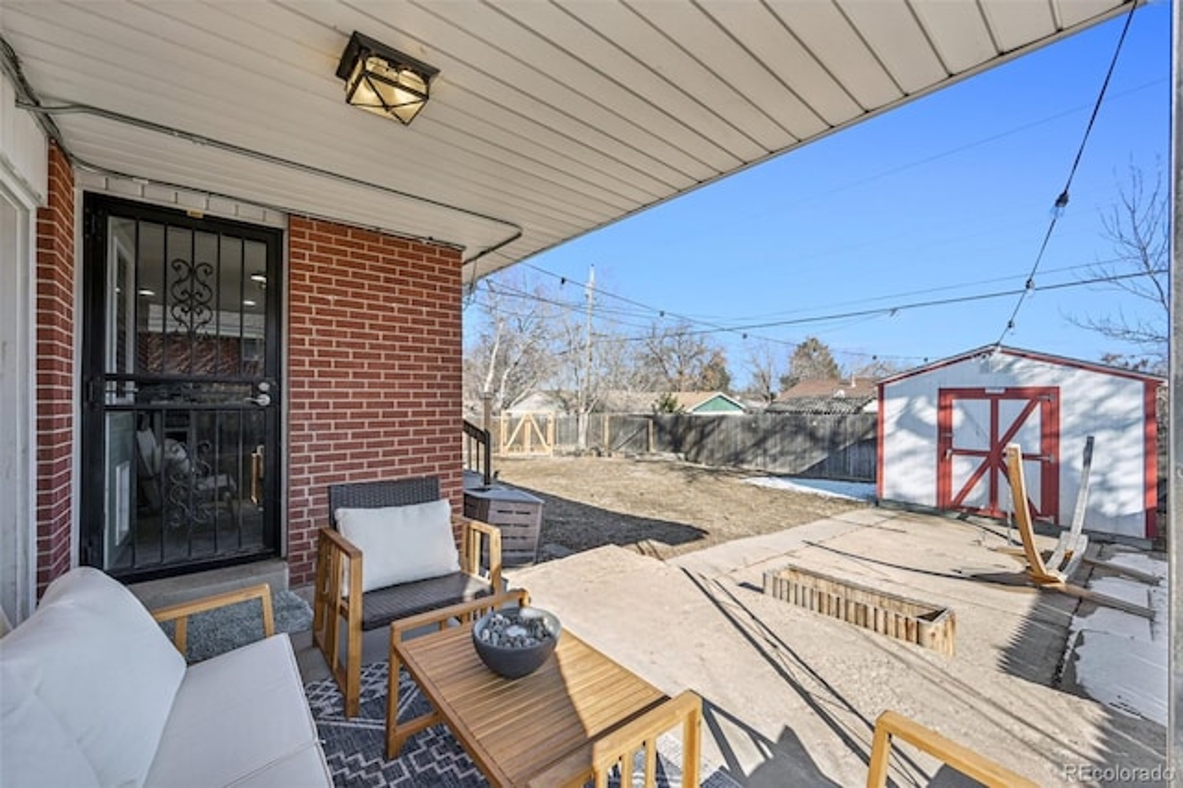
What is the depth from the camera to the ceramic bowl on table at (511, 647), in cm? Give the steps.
Edges: (471, 637), (559, 637)
Physical span across the view ≈ 31.3 cm
Apparent span = 559 - 471 = 88 px
Focal length ≈ 510 px
Depth = focal length · physical span / apparent span = 510 · 31.3 / 88 = 181.4 cm
